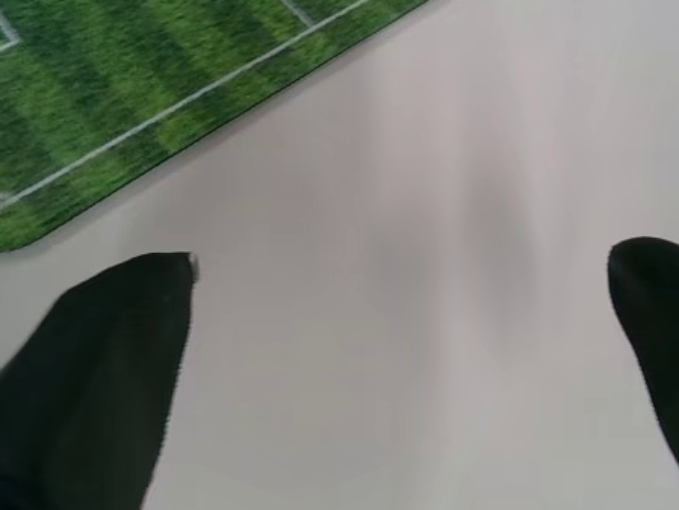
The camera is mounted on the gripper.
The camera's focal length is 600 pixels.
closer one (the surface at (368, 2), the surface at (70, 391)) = surface at (70, 391)
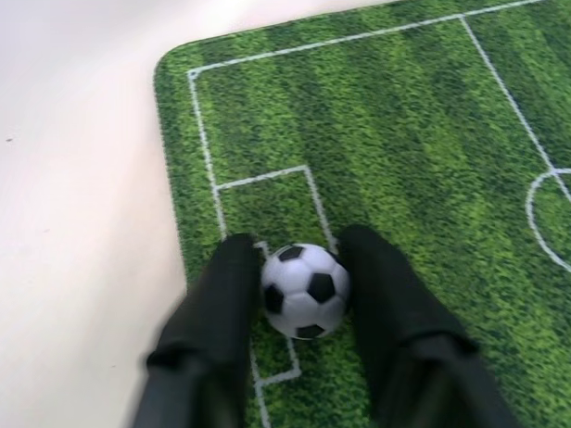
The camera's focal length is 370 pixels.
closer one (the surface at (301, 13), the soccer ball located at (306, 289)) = soccer ball located at (306, 289)
